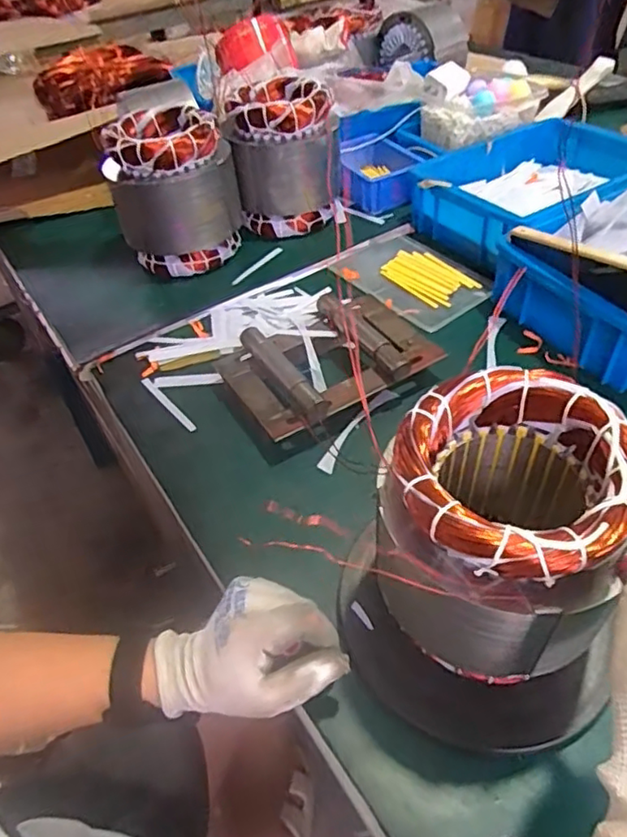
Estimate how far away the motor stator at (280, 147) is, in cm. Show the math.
Edges: (281, 75), (281, 239)
Physical size ≈ 22.0 cm
Size in pixels = 239 - 75 = 164 px
Focal length ≈ 590 px
Depth = focal length · physical size / size in pixels = 590 · 22.0 / 164 = 79.1 cm
